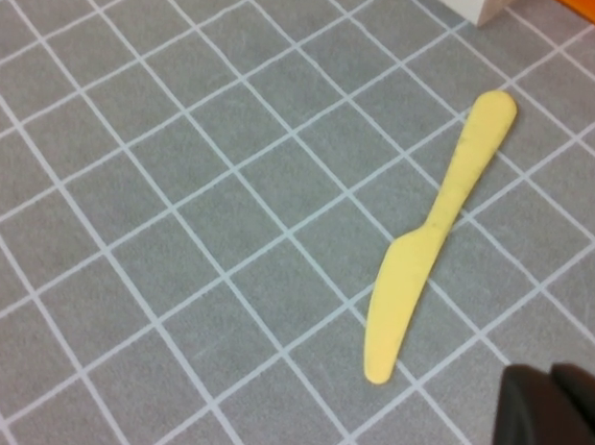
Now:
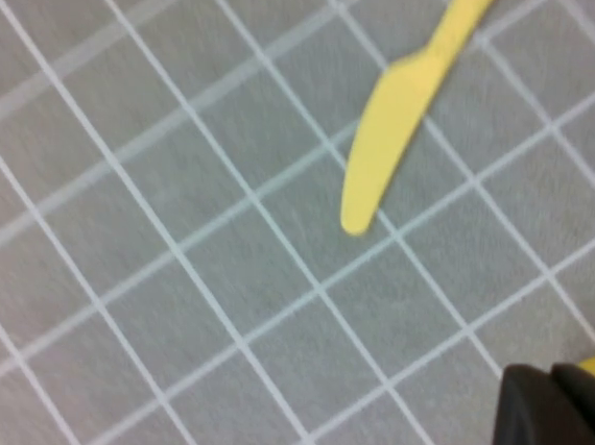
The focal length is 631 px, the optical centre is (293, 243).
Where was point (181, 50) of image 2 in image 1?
[218, 231]
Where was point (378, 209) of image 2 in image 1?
[397, 361]
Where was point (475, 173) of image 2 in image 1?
[480, 328]
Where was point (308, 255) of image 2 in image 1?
[336, 406]
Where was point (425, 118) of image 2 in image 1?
[429, 281]
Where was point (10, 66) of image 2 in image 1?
[69, 246]
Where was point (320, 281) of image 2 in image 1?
[350, 431]
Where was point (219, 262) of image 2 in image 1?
[253, 414]
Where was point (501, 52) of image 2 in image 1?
[488, 228]
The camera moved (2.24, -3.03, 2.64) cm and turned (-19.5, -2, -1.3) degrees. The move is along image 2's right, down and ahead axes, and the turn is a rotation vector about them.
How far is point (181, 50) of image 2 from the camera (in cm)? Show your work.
Match in image 1: (218, 231)
Lens distortion: small
With the camera's turn undone = (218, 231) rotated by (19.5, 2, 1.3) degrees = (239, 5)
Parallax in x = 239 − 181 = 58 px
Pixels from centre = 239 − 293 = -54 px
Depth = (focal length × move right − pixels from centre × move ahead) ÷ parallax = (631 × 2.24 − (-54) × 2.64) ÷ 58 = (1413.44 − (-142.56)) ÷ 58 = 1556 ÷ 58 = 26.8 cm
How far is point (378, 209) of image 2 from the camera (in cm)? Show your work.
Match in image 1: (397, 361)
Lens distortion: small
With the camera's turn undone = (397, 361) rotated by (19.5, 2, 1.3) degrees = (419, 147)
Parallax in y = 147 − 209 = -62 px
Pixels from centre = 147 − 243 = -96 px
Depth = (focal length × move down − pixels from centre × move ahead) ÷ parallax = (631 × (-3.03) − (-96) × 2.64) ÷ (-62) = (-1911.93 − (-253.44)) ÷ (-62) = -1658.49 ÷ (-62) = 26.7 cm
